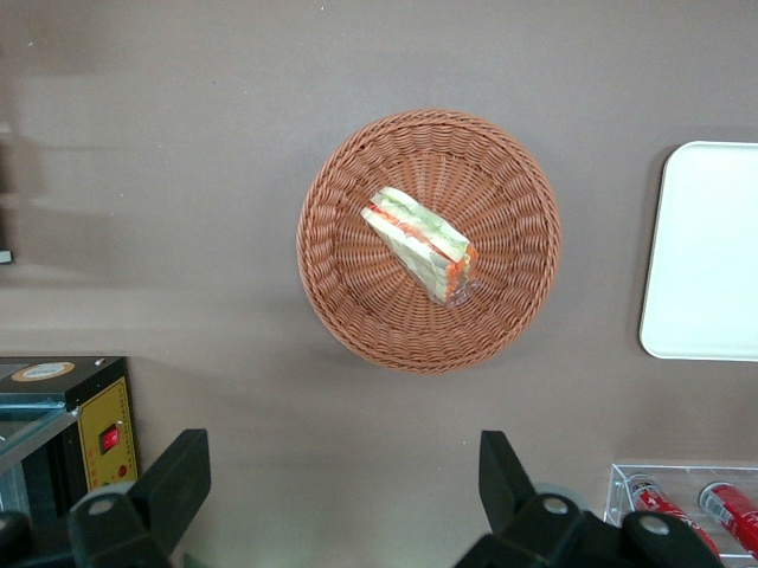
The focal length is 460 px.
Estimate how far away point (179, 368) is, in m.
0.60
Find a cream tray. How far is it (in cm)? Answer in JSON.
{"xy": [710, 250], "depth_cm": 55.9}
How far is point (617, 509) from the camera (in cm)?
62.5
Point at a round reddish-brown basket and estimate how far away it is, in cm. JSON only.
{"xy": [322, 278], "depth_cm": 53.4}
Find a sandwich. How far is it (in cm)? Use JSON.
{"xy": [419, 241], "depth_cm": 46.0}
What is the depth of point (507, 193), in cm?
53.7
